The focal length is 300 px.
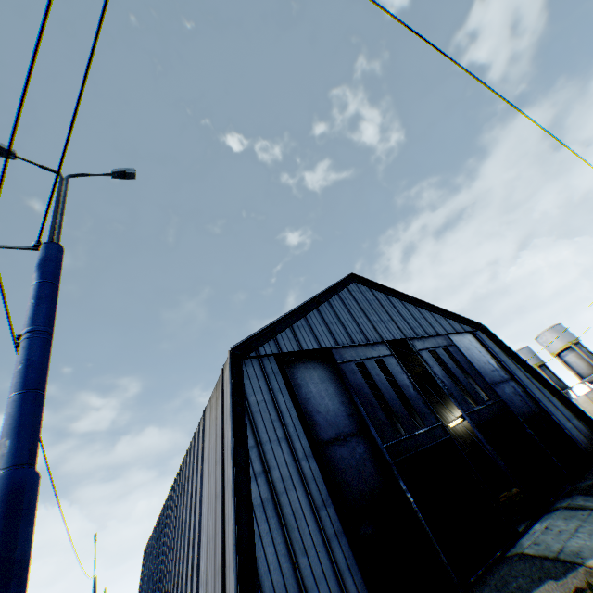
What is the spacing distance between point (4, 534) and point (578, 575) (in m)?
14.8

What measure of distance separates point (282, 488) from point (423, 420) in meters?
8.67

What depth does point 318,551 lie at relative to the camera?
968 cm

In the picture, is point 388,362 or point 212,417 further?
point 388,362

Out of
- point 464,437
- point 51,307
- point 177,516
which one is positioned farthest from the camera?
point 464,437

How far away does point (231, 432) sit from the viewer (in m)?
10.9

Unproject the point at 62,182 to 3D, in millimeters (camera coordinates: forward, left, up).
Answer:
(4691, 3702, 1811)

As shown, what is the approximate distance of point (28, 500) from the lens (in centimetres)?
203

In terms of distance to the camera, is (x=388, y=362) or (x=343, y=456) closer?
(x=343, y=456)

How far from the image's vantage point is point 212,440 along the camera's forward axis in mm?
13945

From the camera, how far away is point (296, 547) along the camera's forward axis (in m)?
9.55

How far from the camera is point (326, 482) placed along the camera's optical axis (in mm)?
11195

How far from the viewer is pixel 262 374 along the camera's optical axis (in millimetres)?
13719

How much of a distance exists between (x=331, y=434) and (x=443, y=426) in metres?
6.57

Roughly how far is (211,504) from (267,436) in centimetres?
380

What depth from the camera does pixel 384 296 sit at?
23500 mm

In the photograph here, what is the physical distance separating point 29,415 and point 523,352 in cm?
5972

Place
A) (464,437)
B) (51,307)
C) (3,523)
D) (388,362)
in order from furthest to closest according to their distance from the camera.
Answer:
(464,437)
(388,362)
(51,307)
(3,523)

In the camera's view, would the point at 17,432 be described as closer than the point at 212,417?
Yes

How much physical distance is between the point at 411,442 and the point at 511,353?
1656 centimetres

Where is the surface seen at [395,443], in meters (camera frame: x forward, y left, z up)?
(13.73, -4.57, -6.80)

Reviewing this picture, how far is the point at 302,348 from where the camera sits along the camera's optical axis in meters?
15.9

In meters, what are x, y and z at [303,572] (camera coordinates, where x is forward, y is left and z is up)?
(9.16, -0.21, -8.51)
